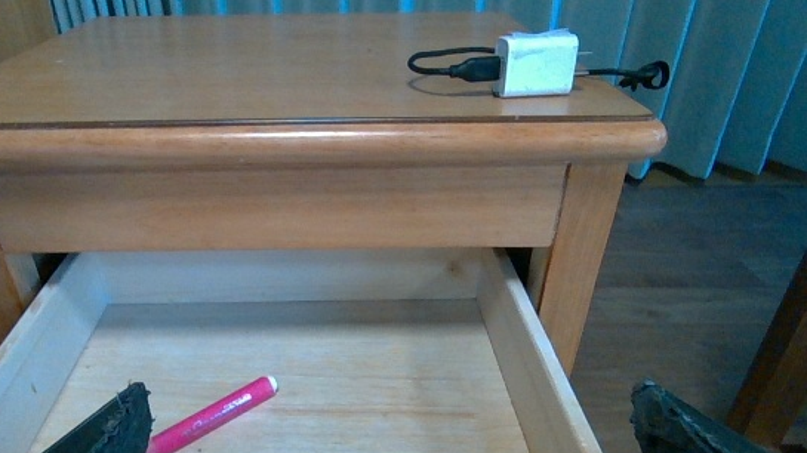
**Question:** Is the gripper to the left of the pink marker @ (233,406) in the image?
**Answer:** nope

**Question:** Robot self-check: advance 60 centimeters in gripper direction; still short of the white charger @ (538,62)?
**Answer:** nope

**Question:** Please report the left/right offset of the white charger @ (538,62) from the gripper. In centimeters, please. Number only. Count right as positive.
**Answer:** +12.3

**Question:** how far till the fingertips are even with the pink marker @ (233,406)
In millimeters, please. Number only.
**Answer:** 234

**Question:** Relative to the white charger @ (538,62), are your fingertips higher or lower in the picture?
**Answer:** lower

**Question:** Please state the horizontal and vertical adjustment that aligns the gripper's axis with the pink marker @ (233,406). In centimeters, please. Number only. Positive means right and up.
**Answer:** [-8.0, -22.4]

